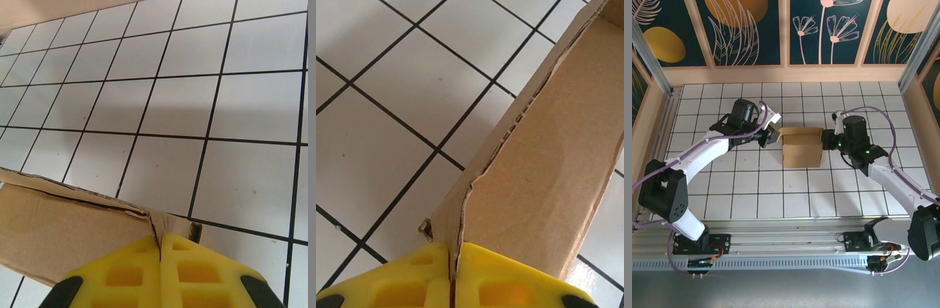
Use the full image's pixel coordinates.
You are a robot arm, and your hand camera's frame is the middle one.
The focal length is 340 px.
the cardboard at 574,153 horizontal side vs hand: right
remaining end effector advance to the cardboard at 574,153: 2.0 in
